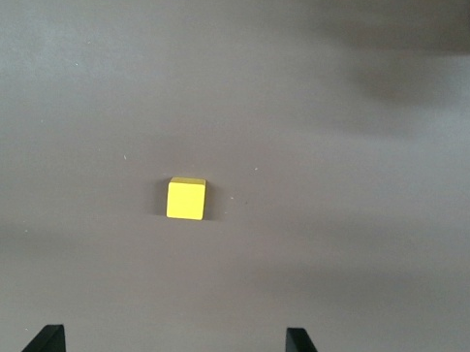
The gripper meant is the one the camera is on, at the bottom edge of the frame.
How far ahead of your fingertips is the block, counting only the way the gripper faces, in centimeters? Roughly is fine.
=> Close to 35 centimetres.
In the tool frame, what's the up/down move from the current aim to the block, in centimeters? Roughly is fine.
=> Shift 2 centimetres up to line up.
